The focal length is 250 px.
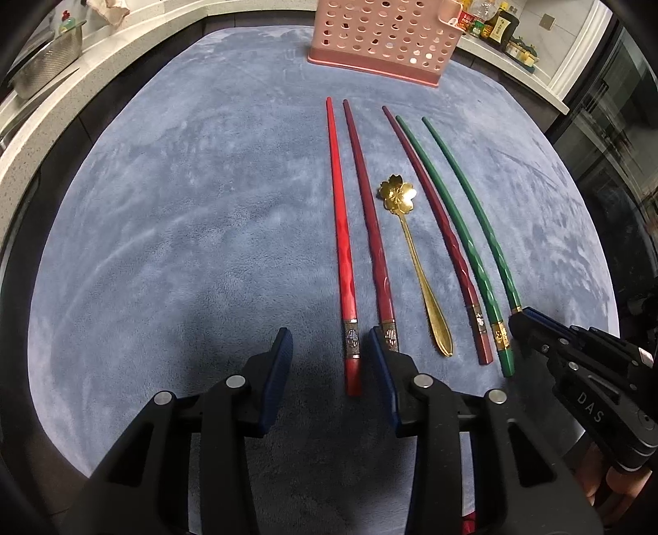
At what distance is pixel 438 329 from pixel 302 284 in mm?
82

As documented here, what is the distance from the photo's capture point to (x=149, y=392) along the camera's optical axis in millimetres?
99

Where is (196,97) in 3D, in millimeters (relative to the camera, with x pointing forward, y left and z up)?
(192, 138, 175)

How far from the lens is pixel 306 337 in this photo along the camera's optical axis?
125 millimetres

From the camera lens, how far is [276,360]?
0.296 feet

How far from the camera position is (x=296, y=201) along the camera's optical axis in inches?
6.10

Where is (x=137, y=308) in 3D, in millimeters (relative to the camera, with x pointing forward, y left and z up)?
(114, 112, -24)

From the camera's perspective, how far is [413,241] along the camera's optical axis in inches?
6.17

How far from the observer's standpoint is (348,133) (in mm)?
189

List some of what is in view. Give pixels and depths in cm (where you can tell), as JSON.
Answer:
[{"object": "bright red chopstick", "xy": [341, 246], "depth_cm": 14.5}, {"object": "steel colander", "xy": [45, 66]}, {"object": "pale countertop", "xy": [49, 115]}]

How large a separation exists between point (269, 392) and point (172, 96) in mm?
302

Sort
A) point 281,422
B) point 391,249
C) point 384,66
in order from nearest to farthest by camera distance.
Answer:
point 281,422 < point 391,249 < point 384,66

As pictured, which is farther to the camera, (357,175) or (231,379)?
(357,175)

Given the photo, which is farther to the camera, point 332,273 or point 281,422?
point 332,273

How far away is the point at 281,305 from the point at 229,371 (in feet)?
0.14

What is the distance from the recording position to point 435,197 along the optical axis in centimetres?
17.2

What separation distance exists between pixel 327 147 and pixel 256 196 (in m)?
0.07

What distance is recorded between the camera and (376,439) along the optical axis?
0.11 metres
